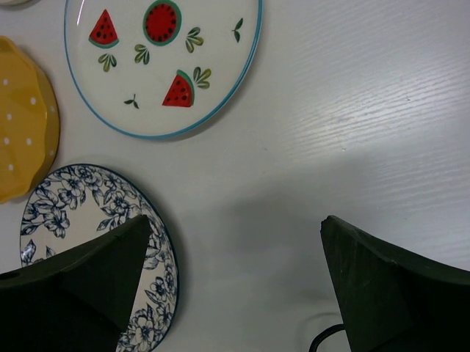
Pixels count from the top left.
Question: Of the two upright gridlines in a rule-of-thirds overlay, which one, left or right, is more distant from the watermelon-patterned plate at pixel x=156, y=66?
Answer: right

Question: Suppose a fan blew on the watermelon-patterned plate at pixel x=156, y=66 from the side that faces the centre of the picture. Which way would it get pushed, right or left?
Answer: left

Question: Suppose the blue floral plate at pixel x=82, y=201 gets nudged to the left in the picture; would it end up more centred?
Answer: no

